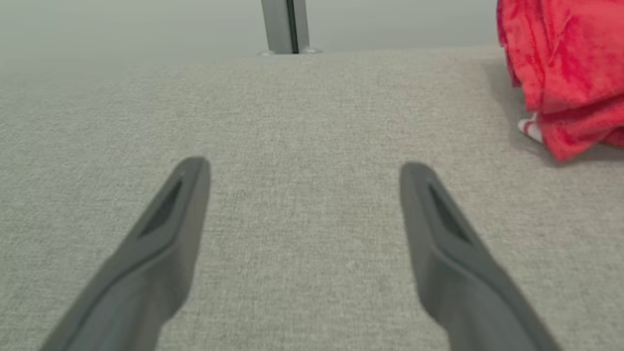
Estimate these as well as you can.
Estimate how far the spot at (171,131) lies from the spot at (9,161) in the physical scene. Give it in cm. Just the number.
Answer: 10.6
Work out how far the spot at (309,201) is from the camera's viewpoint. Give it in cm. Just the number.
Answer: 25.6
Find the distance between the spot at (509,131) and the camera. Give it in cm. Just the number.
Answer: 29.4
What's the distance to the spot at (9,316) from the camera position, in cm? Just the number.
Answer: 21.7
